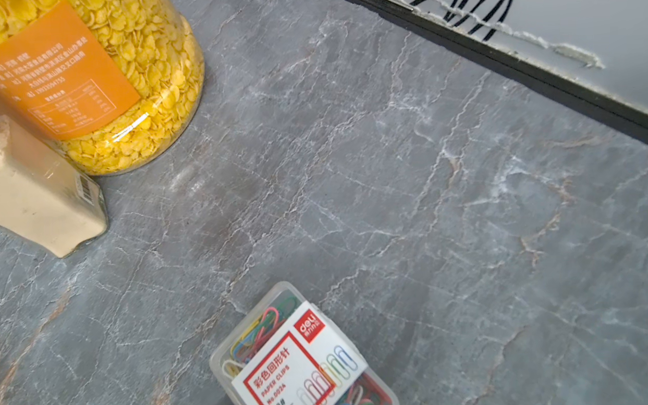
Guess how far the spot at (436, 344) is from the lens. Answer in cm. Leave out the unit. 16.3
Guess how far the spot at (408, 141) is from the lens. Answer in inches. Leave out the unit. 8.4
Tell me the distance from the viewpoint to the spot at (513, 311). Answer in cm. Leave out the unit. 16.6
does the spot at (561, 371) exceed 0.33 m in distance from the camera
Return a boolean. False
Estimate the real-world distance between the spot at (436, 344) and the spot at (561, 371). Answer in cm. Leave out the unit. 4.5
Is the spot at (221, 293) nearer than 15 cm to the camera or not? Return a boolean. False
